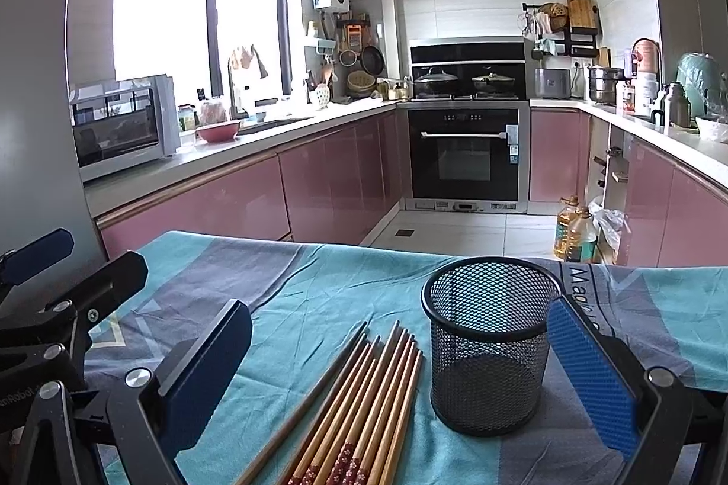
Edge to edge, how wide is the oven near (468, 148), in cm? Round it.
about 81 centimetres
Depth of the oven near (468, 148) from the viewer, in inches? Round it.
about 96 inches
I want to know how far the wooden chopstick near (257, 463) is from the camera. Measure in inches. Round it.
about 7 inches
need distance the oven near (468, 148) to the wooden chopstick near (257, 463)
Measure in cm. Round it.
about 239 centimetres
